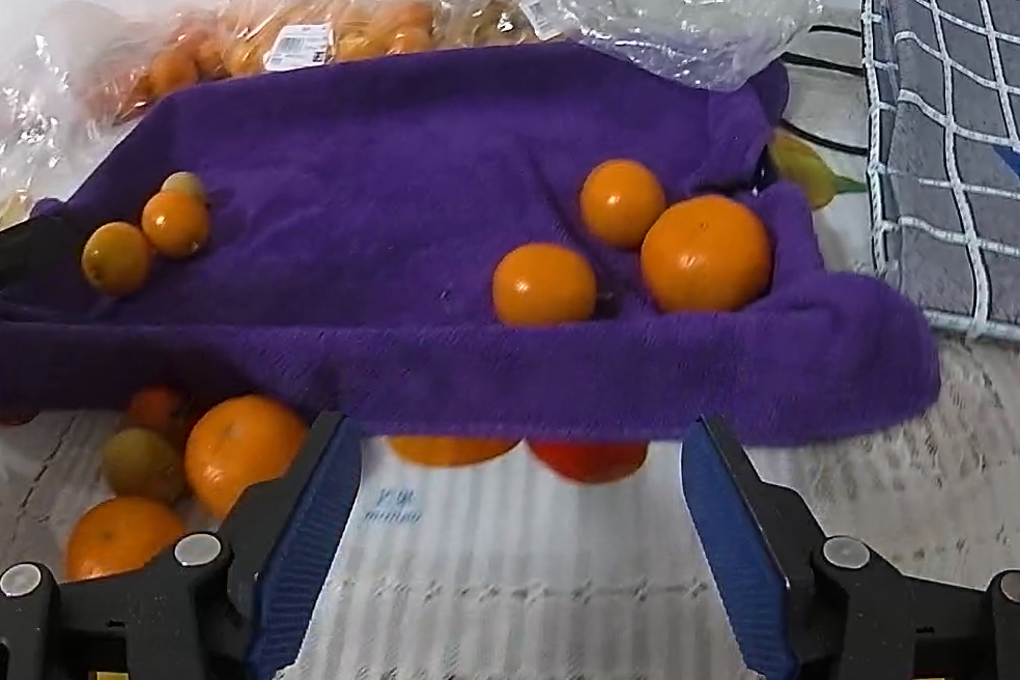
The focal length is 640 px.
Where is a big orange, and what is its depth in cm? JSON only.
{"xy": [707, 255], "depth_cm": 19.1}
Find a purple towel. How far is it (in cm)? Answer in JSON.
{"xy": [367, 190], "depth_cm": 29.4}
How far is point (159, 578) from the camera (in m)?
0.064
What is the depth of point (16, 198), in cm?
34.3
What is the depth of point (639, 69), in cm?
30.3
